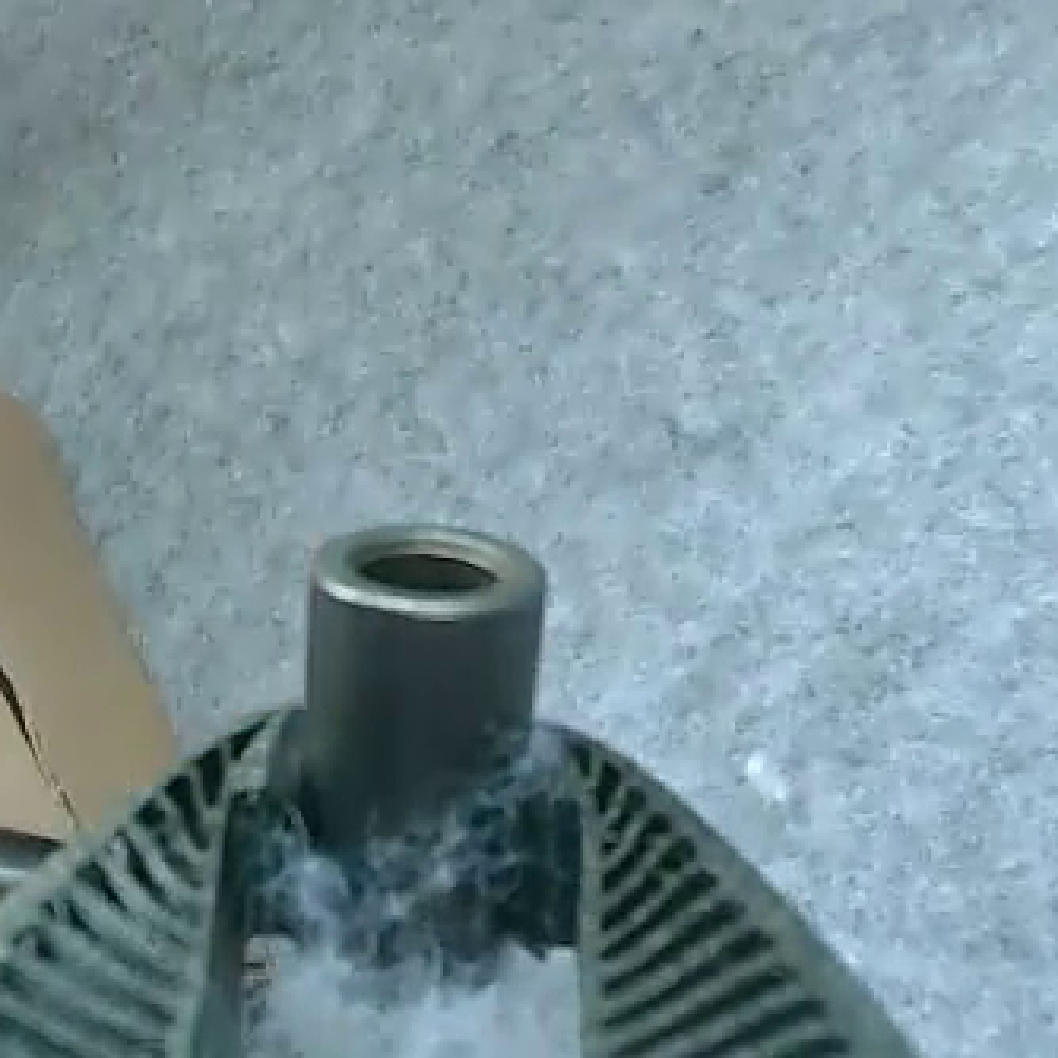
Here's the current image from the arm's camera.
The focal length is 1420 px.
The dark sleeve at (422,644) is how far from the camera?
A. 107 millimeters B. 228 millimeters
A.
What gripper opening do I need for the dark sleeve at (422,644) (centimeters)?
1.8 centimeters.
